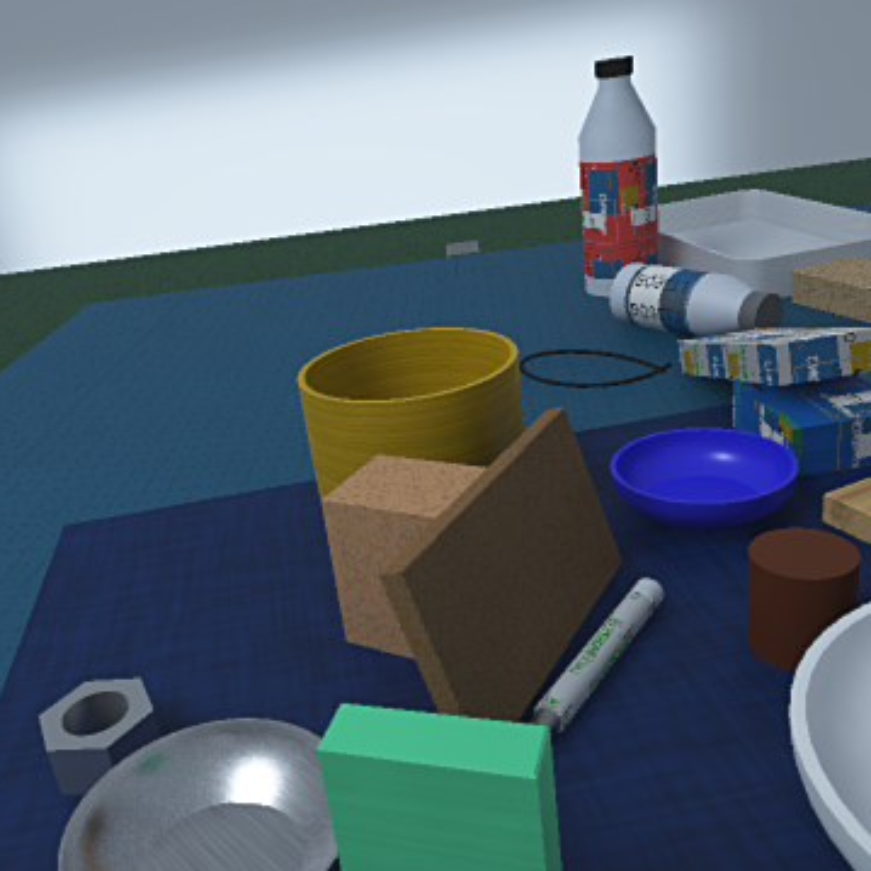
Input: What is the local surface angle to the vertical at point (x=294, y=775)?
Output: 47°
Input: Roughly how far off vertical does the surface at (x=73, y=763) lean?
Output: 1°
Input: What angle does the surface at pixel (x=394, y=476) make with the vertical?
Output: 90°
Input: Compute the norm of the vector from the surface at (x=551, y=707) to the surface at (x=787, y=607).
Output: 9.0 cm
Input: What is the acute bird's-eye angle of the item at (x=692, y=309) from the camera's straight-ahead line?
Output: 34°
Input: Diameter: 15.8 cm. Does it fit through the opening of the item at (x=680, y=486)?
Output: No
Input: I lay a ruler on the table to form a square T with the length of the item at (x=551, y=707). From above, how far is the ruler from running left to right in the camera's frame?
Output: 36°
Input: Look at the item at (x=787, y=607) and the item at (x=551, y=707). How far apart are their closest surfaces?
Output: 3.5 cm
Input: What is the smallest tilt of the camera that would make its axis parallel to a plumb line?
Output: 67°
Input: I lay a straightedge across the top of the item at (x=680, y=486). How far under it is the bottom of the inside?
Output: 2.0 cm
